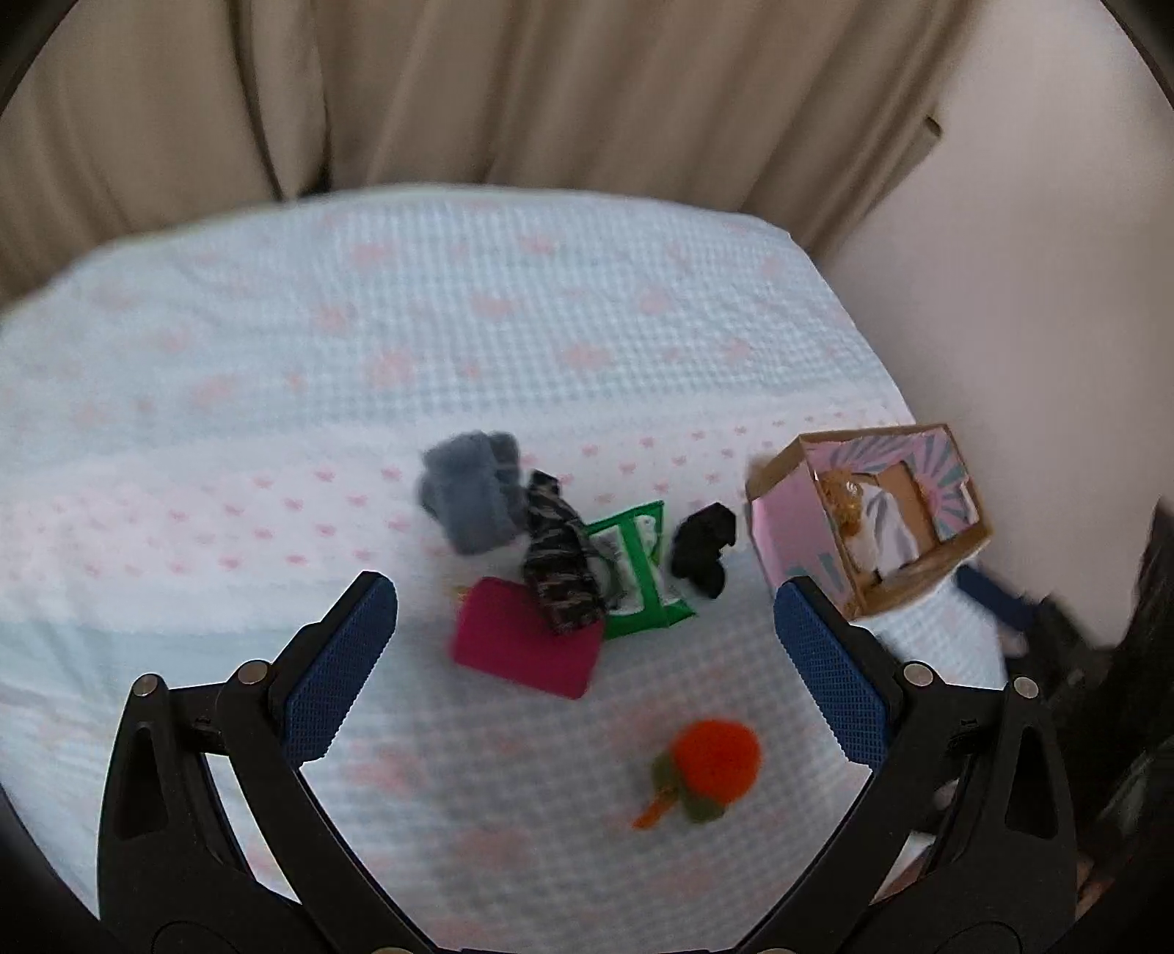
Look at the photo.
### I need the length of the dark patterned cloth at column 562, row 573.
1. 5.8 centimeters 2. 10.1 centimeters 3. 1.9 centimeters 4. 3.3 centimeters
2. 10.1 centimeters

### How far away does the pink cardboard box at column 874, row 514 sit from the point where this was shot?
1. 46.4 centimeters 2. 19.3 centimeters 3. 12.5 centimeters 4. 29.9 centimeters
1. 46.4 centimeters

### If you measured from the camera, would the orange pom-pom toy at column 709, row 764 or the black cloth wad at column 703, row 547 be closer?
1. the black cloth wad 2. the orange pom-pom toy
2. the orange pom-pom toy

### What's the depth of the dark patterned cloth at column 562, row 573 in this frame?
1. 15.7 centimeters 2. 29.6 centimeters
2. 29.6 centimeters

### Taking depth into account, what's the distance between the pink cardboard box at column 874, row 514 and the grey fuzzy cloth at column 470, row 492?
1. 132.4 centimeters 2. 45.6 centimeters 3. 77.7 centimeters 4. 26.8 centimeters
2. 45.6 centimeters

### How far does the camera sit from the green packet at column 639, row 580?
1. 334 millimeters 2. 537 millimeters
1. 334 millimeters

